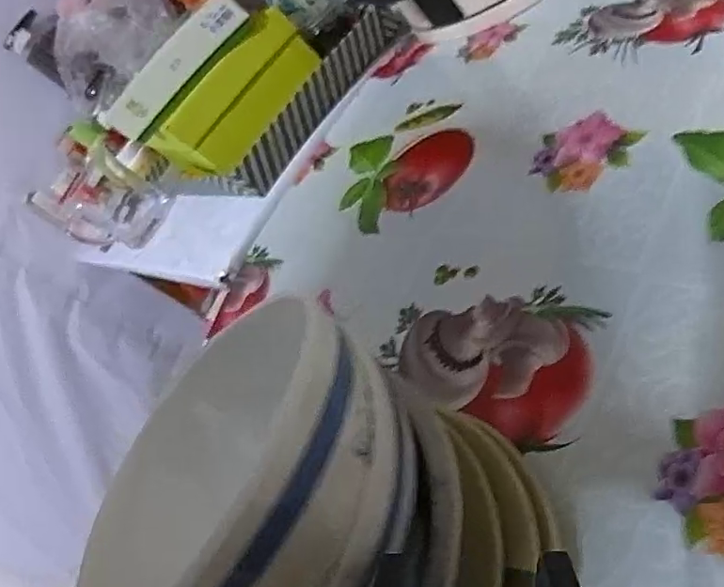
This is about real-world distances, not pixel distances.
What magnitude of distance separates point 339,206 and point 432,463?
0.850 ft

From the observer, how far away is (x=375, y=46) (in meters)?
0.52

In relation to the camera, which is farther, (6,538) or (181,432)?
(6,538)

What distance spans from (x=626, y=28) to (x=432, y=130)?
14.2cm

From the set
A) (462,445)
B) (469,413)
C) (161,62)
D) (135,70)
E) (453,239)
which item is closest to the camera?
(462,445)

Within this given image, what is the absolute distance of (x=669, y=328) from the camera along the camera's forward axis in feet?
0.62

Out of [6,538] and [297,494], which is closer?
[297,494]

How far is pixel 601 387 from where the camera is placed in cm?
19.6

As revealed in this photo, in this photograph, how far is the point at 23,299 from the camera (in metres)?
0.98

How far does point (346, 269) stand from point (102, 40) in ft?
2.11

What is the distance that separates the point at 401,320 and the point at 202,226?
1.113 feet

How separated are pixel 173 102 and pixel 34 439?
0.83 meters

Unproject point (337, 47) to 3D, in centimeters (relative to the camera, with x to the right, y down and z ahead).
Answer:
(-3.0, -22.7, 49.8)

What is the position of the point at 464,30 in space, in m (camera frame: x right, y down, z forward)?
(0.071, -0.212, 0.422)

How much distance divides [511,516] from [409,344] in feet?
0.39

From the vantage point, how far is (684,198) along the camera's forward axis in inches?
8.47

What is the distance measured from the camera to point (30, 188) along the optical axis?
3.157 ft

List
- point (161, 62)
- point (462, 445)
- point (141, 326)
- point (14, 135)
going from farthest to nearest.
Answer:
point (141, 326) → point (14, 135) → point (161, 62) → point (462, 445)

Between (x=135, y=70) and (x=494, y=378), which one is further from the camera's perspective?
(x=135, y=70)

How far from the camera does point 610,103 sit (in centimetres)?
27.7

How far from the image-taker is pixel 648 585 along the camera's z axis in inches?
5.73

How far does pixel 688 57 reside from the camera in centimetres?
26.1

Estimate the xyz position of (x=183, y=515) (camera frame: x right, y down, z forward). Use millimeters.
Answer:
(-60, 68, 170)
